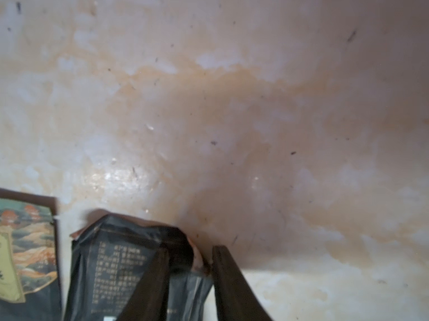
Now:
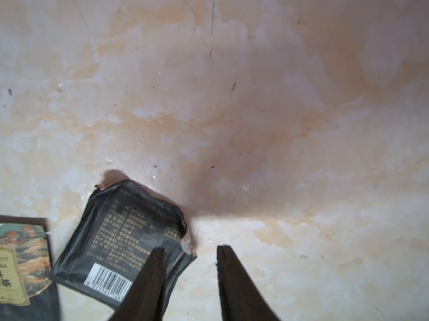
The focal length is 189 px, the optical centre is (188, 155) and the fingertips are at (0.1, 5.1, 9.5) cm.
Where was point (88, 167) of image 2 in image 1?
[120, 134]
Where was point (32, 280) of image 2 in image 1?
[31, 275]
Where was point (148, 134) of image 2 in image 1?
[212, 98]
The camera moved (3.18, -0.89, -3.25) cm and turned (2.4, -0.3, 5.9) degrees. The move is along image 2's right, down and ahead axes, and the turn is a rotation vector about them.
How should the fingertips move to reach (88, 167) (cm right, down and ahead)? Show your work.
In image 1: (120, 134)
Lens distortion: small
With the camera's turn undone = (120, 134) rotated by (-2.4, 0.3, -5.9) degrees = (120, 149)
Disparity in x = 120 - 88 = 32 px
Pixels from centre = 120 - 188 = -68 px
Depth = (focal length * move right - pixels from centre * move ahead) / disparity = (189 * 3.18 - (-68) * (-3.25)) / 32 = (601.02 - 221) / 32 = 380.02 / 32 = 11.9 cm
Right of the camera = (x - centre x) * depth / focal length = (88 - 188) * 11.9 / 189 = -6.3 cm
Down from the camera = (y - centre y) * depth / focal length = (167 - 155) * 11.9 / 189 = 0.8 cm
Offset = (right, down, depth) - fingertips = (-6.3, 0.8, 11.9) - (0.1, 5.1, 9.5) = (-6.4, -4.3, 2.4) cm
Between the fingers? no
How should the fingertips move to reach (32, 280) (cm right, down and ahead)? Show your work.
In image 1: (31, 275)
Lens distortion: small, but non-square pixels can throw off triangulation
Depth ≈ 13.3 cm
Right of the camera ≈ -11.0 cm
Down from the camera ≈ 8.3 cm
Offset = (right, down, depth) - fingertips = (-11.0, 8.3, 13.3) - (0.1, 5.1, 9.5) = (-11.1, 3.2, 3.8) cm
Between the fingers? no
